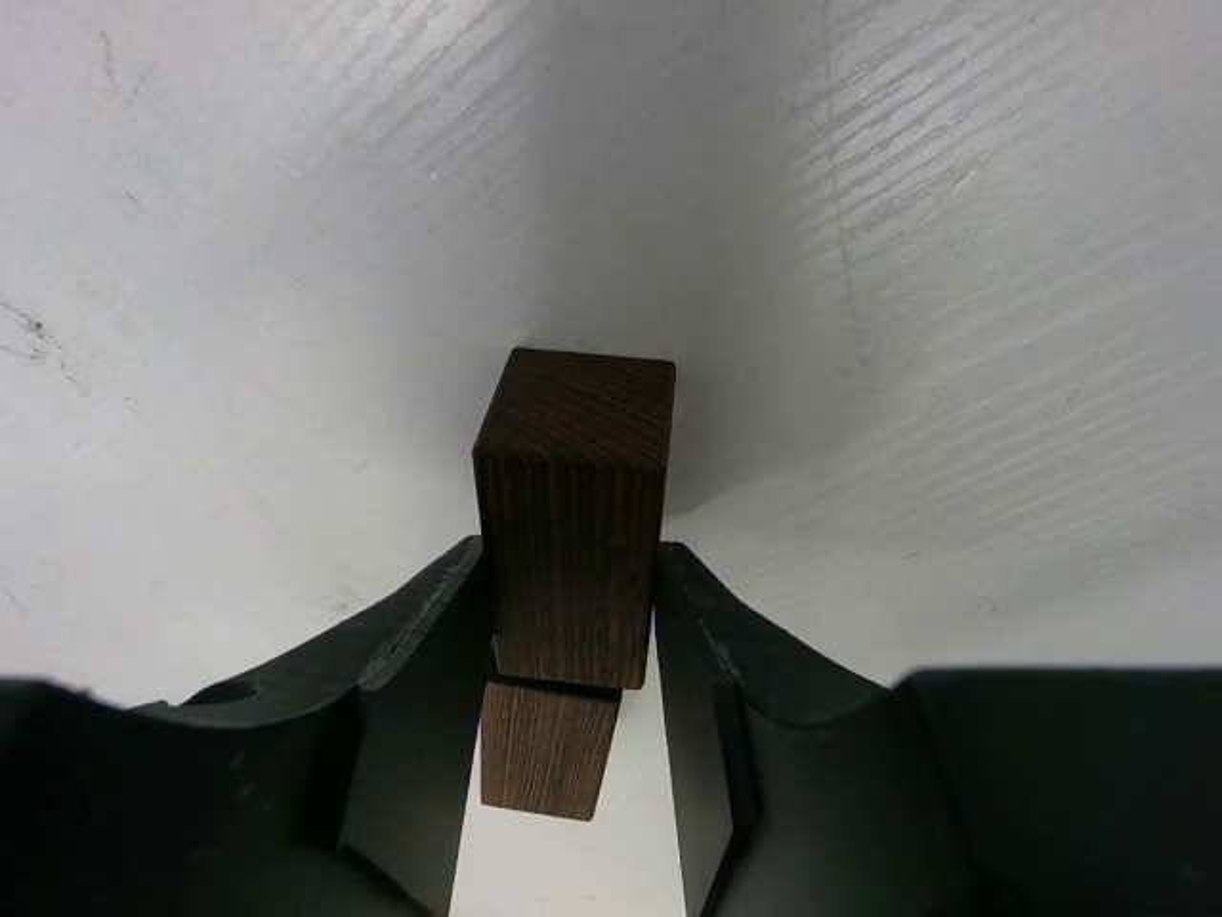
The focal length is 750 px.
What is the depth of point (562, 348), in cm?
13.2
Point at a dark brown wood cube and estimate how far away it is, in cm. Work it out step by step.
Pixel: (575, 434)
Edge pixels: (480, 509), (658, 526)
Size in pixels = √((658 − 480)² + (526 − 509)²) = 179 px
True size ≈ 3.0 cm
Distance from the camera = focal length × true size / size in pixels = 750 × 3.0 / 179 = 12.6 cm
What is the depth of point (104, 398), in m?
0.152
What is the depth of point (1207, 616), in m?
0.158
